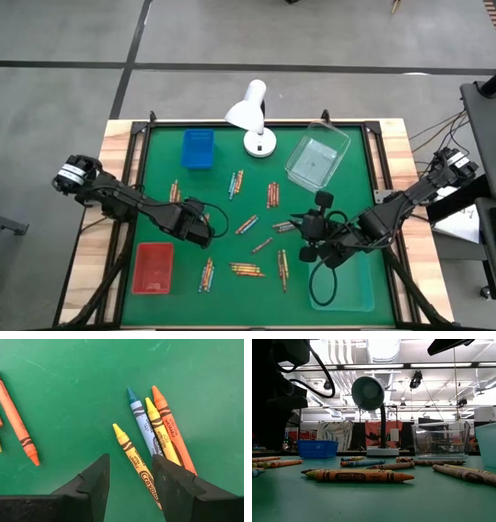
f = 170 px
**how far is the yellow crayon at 131,453 from point 161,393 in real life**
5.4 cm

**Estimate the true distance between point 2,346 and point 142,432.**
14.3 cm

**What distance is there between point 121,495 and point 1,403?**
12.8 cm

**Find the distance between the yellow crayon at 131,453 and the camera.**
13.1 cm

**Report the depth value at point 41,452.**
14.2 cm

**Point 2,346 is how far from the camera?**
14.0 cm

**How far is point 30,471 from point 41,452?**
2.0 cm

**depth from camera for point 161,393**
13.6 cm

